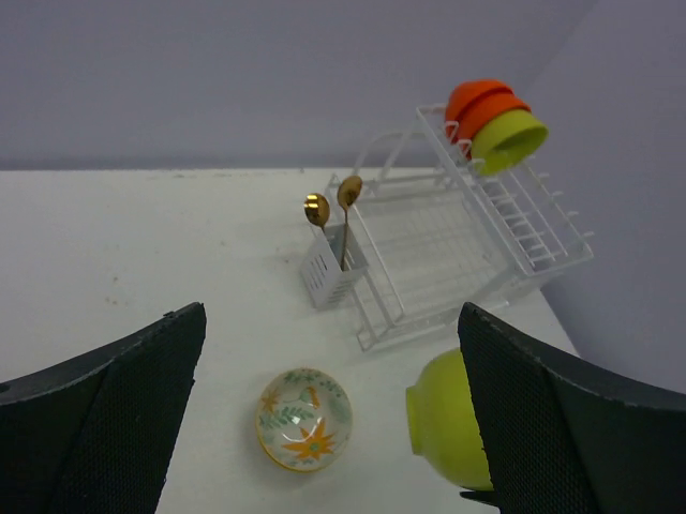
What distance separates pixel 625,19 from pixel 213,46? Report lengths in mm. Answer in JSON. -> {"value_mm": 711}
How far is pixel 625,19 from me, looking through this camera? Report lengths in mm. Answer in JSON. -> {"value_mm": 736}
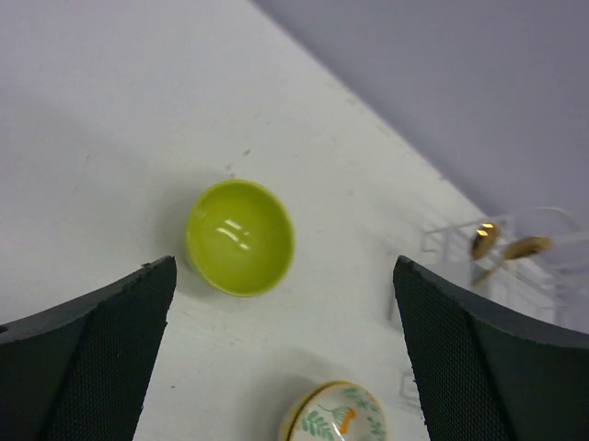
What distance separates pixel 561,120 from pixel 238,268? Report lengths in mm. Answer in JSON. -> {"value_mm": 505}
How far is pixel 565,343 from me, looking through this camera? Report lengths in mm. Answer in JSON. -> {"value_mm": 63}
